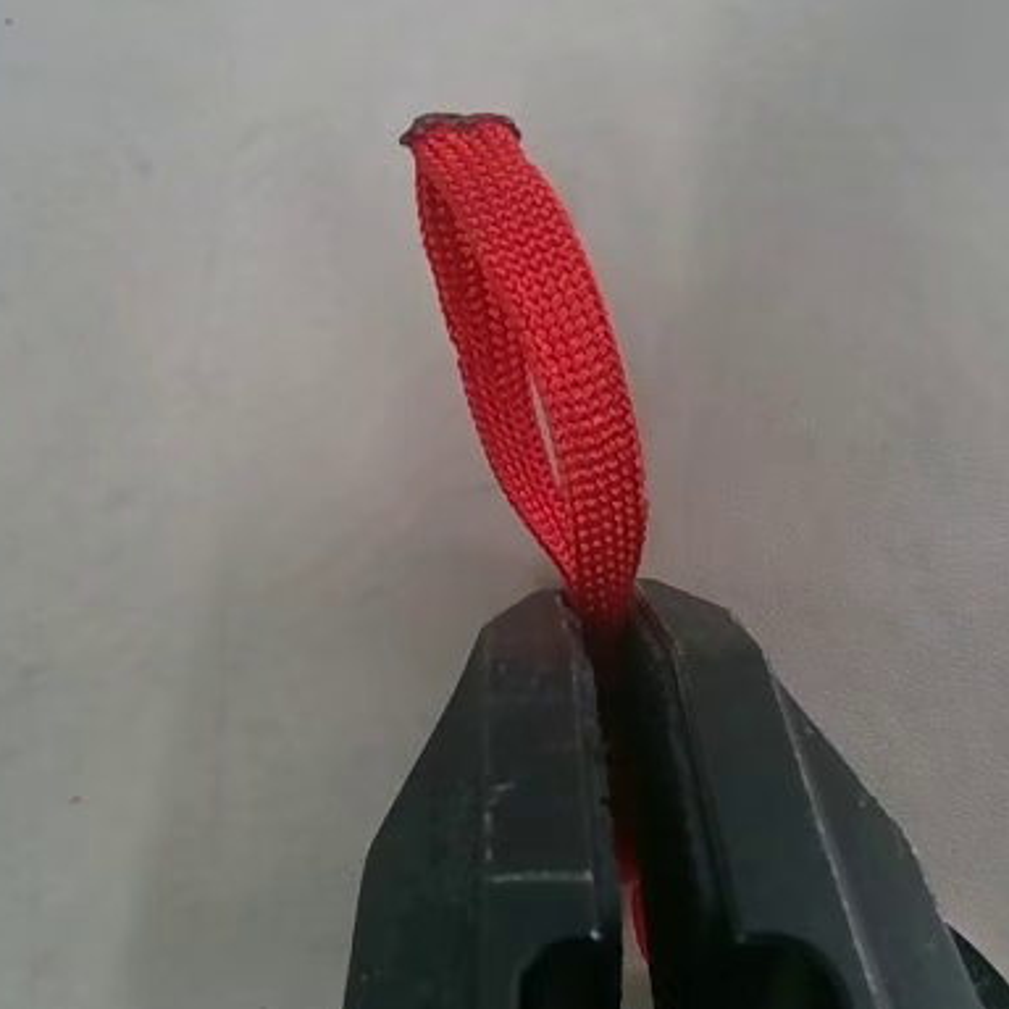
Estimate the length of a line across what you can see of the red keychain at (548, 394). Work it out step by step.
Actual span ≈ 4.5 cm
Opposite edges: (469, 117), (618, 637)
Apparent span = √((618 − 469)² + (637 − 117)²) = 541 px
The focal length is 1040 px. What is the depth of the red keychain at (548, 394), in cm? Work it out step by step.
Distance from the camera = focal length × actual span ÷ apparent span = 1040 × 4.5 ÷ 541 = 8.7 cm
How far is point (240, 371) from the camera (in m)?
0.116
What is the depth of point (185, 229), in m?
0.123
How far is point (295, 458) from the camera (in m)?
0.112
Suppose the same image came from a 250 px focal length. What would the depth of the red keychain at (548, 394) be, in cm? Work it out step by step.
Distance from the camera = focal length × actual span ÷ apparent span = 250 × 4.5 ÷ 541 = 2.1 cm
